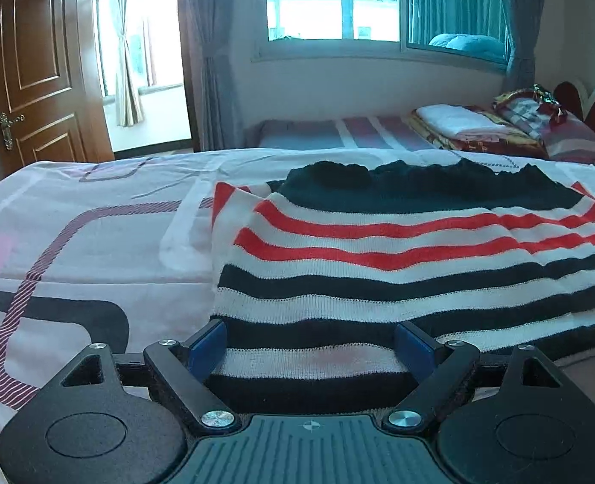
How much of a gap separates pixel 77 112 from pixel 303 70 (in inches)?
57.83

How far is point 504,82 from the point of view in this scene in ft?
5.178

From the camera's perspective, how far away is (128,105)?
298.6cm

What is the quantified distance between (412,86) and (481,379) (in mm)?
1954

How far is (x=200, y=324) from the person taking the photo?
18.3cm

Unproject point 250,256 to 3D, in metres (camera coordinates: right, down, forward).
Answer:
(-0.029, 0.009, 0.199)

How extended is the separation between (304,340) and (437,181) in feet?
0.875

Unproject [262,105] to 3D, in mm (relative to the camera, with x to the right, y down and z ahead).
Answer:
(-208, -781, 1709)

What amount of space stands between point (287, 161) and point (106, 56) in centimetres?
377.1

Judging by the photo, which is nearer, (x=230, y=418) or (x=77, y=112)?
(x=230, y=418)

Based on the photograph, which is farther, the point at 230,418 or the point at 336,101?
the point at 336,101

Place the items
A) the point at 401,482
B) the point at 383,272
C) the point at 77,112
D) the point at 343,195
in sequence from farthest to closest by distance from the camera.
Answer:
the point at 77,112 > the point at 343,195 > the point at 383,272 > the point at 401,482

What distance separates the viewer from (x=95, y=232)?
287mm

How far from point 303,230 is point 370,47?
1.782m

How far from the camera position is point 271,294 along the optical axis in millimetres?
177

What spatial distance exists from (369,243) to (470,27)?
3325mm

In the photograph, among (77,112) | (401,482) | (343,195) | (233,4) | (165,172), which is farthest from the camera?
(77,112)

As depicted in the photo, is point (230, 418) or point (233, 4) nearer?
point (230, 418)

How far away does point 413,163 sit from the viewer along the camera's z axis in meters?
0.388

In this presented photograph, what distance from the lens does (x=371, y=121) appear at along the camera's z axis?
1.685m

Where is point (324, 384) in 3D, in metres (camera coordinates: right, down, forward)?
(0.012, 0.066, 0.137)

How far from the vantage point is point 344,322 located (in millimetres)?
162

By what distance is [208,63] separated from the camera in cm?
146.5
